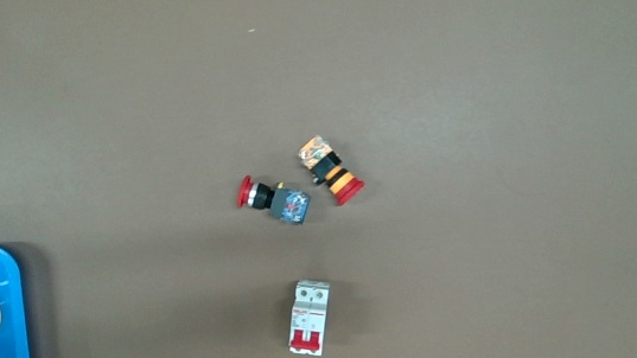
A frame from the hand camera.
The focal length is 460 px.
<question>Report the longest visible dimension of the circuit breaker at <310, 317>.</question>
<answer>3.1 in.</answer>
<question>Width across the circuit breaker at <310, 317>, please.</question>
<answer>1.4 in.</answer>
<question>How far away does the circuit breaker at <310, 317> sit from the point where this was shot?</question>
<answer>19.1 in.</answer>
